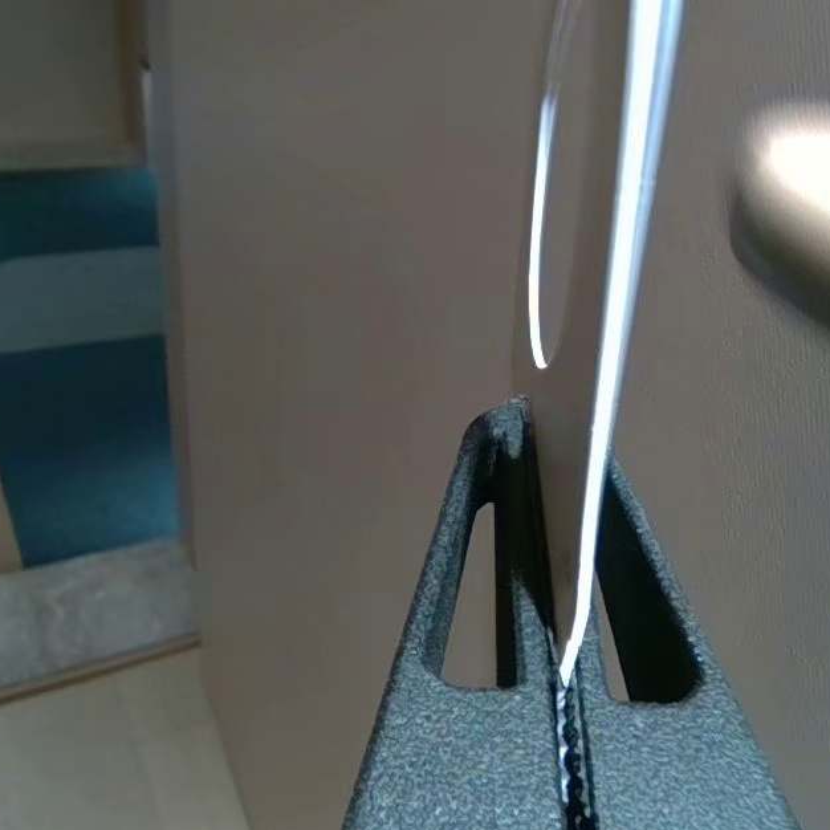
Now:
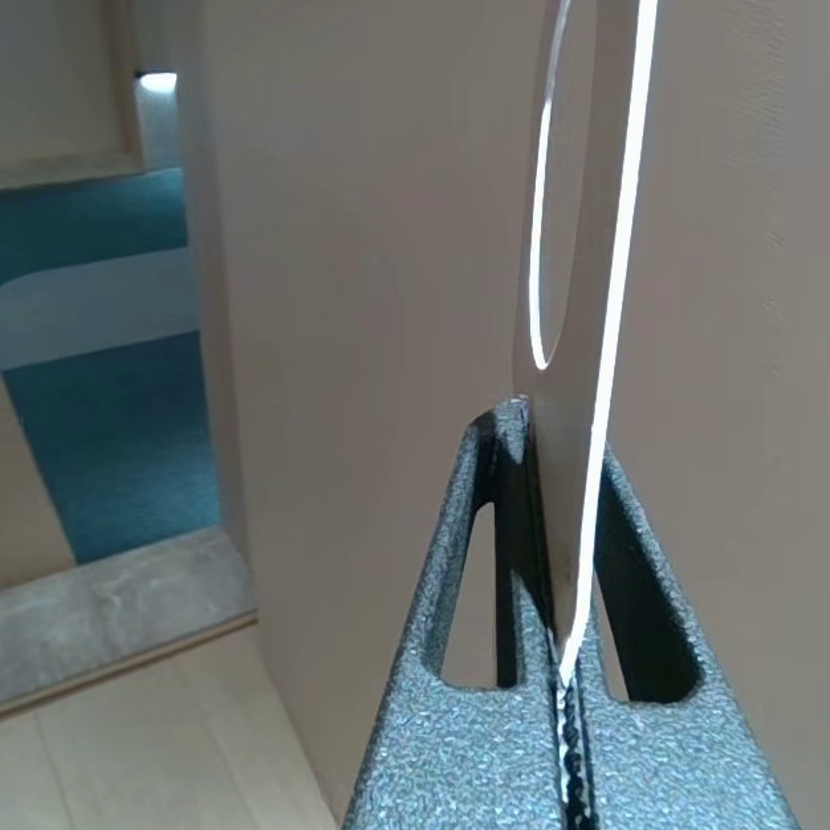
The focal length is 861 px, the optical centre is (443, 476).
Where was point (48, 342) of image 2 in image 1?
[24, 332]
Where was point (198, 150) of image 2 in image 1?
[166, 146]
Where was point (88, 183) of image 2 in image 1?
[87, 171]
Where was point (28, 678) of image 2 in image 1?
out of view
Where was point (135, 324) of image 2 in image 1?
[116, 319]
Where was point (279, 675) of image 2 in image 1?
[216, 703]
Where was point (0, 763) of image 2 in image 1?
out of view
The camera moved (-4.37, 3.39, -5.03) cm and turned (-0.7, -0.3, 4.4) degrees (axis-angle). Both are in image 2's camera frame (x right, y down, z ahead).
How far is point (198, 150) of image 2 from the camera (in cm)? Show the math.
In image 1: (166, 146)
Lens distortion: small
Without the rotation = (166, 146) rotated by (0.7, 0.3, -4.4) degrees = (145, 157)
Shift in x = 145 - 198 = -53 px
Pixels from centre = 145 - 443 = -298 px
Depth = (focal length · move right - pixels from centre · move ahead) / shift = (861 · (-4.37) - (-298) · (-5.03)) / (-53) = (-3762.57 - 1498.94) / (-53) = -5261.51 / (-53) = 99.3 cm
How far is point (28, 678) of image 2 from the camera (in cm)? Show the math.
In image 1: out of view, so can't triangulate
Depth ≈ 122.6 cm
